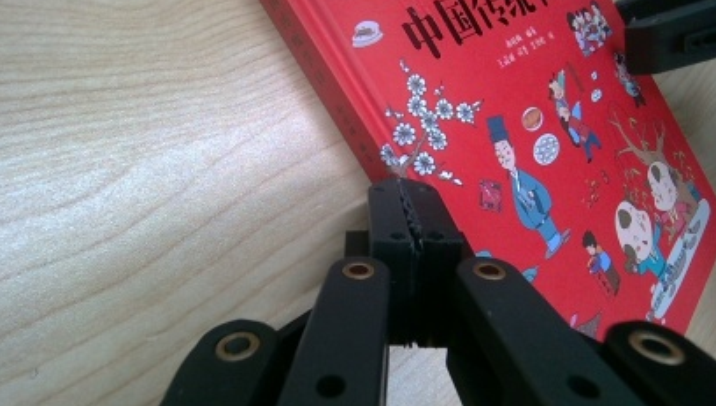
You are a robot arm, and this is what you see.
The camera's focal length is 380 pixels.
Depth estimate for the point at (50,289), please. (Unit: metres) Round it.
Answer:
roughly 0.07 m
how far the point at (348,104) from the cover at pixel (518,109)
(Unit: metres) Round it.
Answer:
roughly 0.07 m
How much distance separates the camera from the point at (662,306), in metres? Round it.
Answer:
roughly 0.15 m
The point at (478,269) or the cover at pixel (518,109), which one's closer?
Answer:
the point at (478,269)
Is the gap between the camera and the point at (550,94) smaller than 0.31 m?
Answer:
yes
Based on this photo, what's the distance between the point at (662,306) and the point at (423,152), in metres? Round it.
Answer:
roughly 0.13 m
